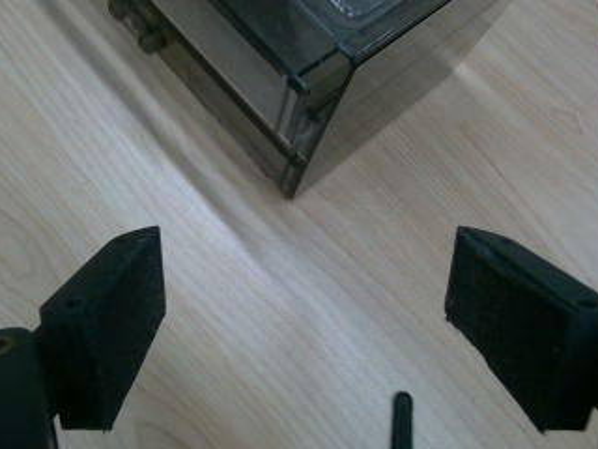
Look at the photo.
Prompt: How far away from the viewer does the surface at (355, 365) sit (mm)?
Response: 187 mm.

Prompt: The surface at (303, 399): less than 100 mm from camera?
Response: No.

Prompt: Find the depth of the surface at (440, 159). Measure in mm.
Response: 227 mm.

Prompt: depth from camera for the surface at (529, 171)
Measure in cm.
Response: 23.4 cm.

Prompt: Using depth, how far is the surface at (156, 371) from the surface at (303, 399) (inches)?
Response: 2.6 in.

